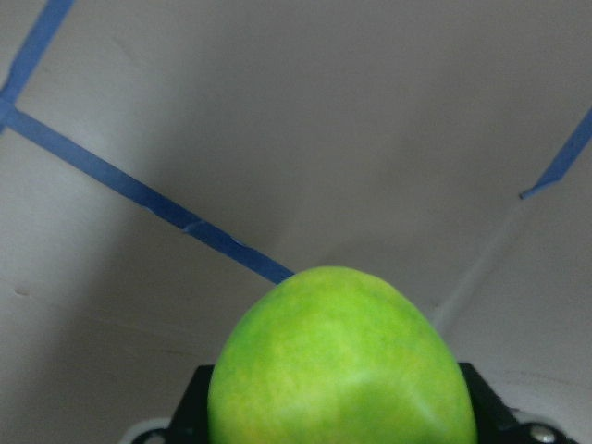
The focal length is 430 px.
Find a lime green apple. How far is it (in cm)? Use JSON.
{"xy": [334, 360], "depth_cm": 14.1}
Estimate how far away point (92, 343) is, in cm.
19.6
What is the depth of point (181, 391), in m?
0.201
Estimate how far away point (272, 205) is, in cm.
18.9
